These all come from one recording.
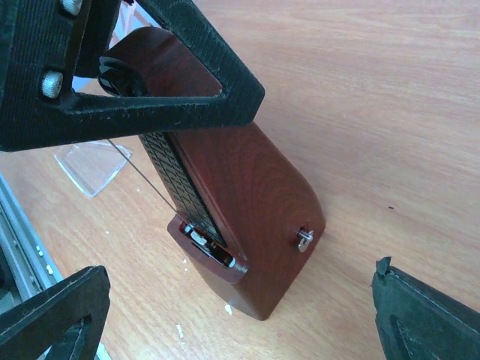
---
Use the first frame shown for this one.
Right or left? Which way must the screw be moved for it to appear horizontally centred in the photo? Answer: right
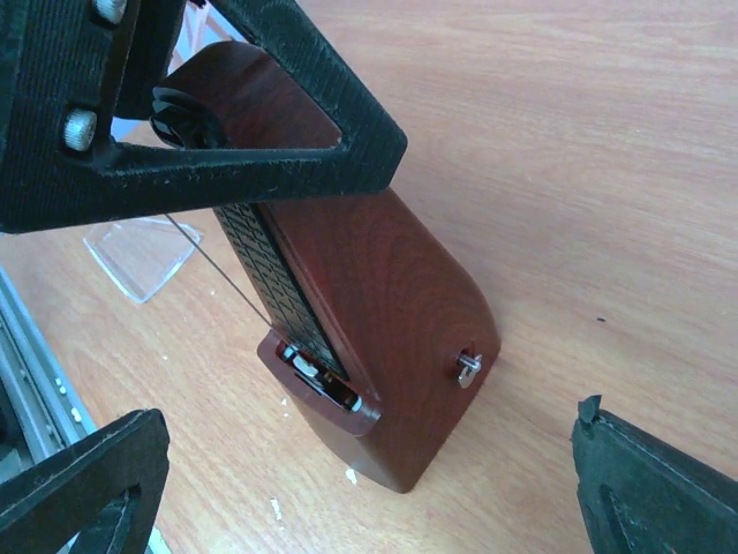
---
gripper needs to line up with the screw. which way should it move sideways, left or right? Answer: left
